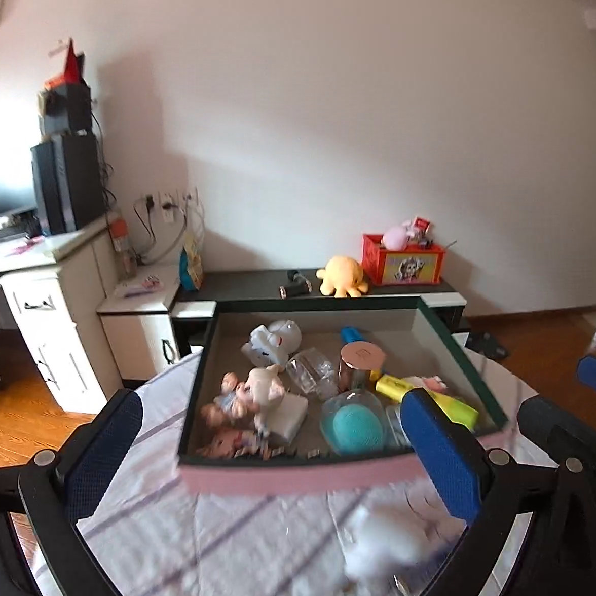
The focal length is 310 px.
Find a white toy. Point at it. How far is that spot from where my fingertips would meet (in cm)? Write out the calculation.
Where the fingertips would meet: at (268, 382), depth ≈ 13.1 cm
White toy: at (271, 345), depth ≈ 33.3 cm
Forward = object depth - fingertip depth = 33.3 - 13.1 = 20.2 cm
Right of the fingertips ≈ 0.3 cm
Down from the fingertips ≈ 1.3 cm
Distance = √(forward² + right² + down²) = √(20.2² + 0.3² + 1.3²) = 20.2 cm
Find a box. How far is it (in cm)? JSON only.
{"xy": [415, 265], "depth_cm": 120.3}
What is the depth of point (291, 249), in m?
1.36
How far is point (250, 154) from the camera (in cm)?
117.6
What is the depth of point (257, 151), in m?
1.17
